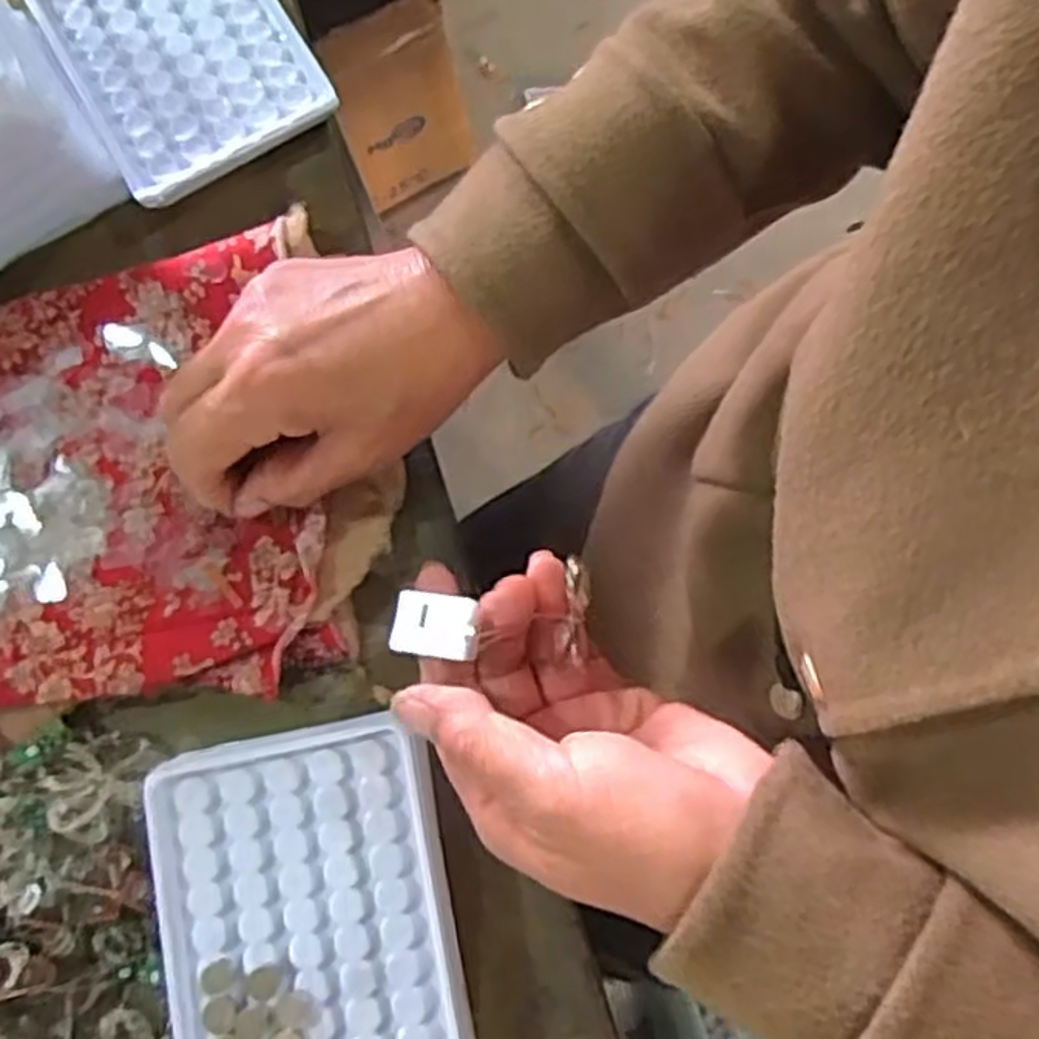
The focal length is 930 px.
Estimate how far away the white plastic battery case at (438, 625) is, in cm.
29.3
